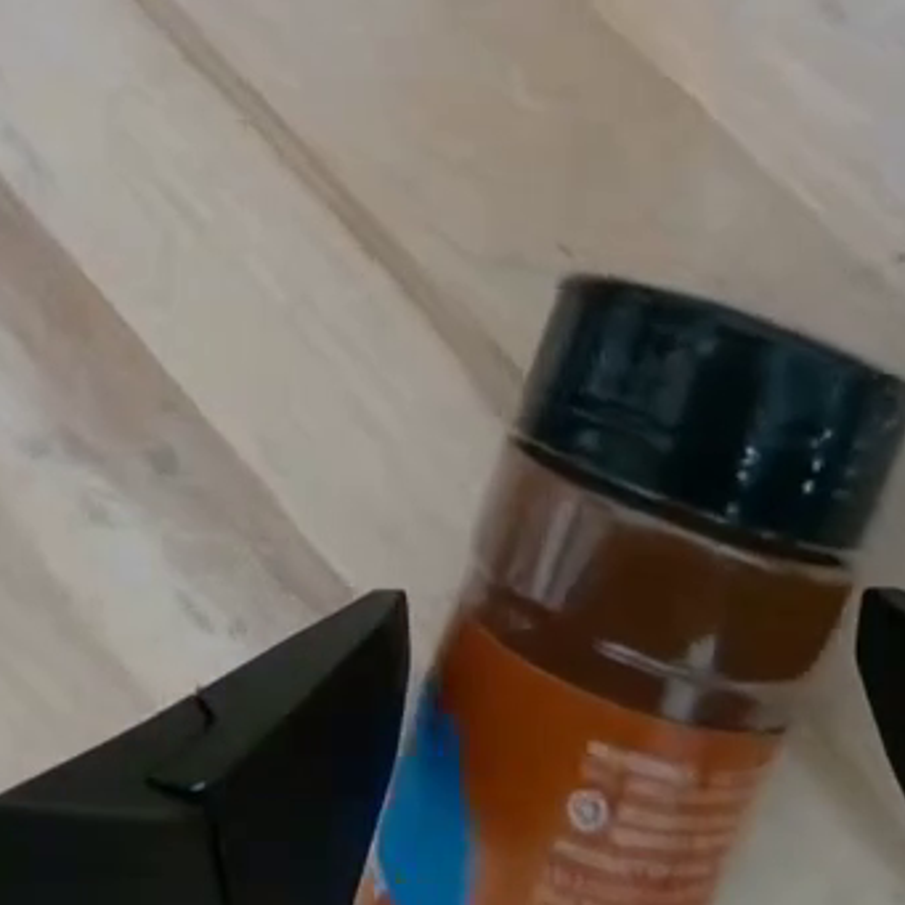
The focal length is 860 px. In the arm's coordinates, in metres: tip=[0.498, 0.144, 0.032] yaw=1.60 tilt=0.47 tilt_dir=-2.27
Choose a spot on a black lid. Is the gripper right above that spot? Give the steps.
Black lid: pixel (707, 415)
Going straight down, the gripper lands at: (632, 618)
Error right in the picture ~ 0.013 m
Error up in the picture ~ 0.026 m
Picture right, in the arm's axes = (cos(yaw), sin(yaw)) = (cos(1.60), sin(1.60)) = (-0.029, 1.000)
Picture up, in the arm's axes = (-sin(yaw), cos(yaw)) = (-1.000, -0.029)
Move = error right * picture right + error up * picture up = 0.013 * (-0.029, 1.000) + 0.026 * (-1.000, -0.029) = (-0.026, 0.012) m
Goal = tip + move = (0.498, 0.144) + (-0.026, 0.012) = (0.472, 0.156) m
Length of the move = sqrt((-0.026)**2 + 0.012**2) = 0.029 m
Lined up (within 0.02 m)? 0.029 >= 0.02, so no
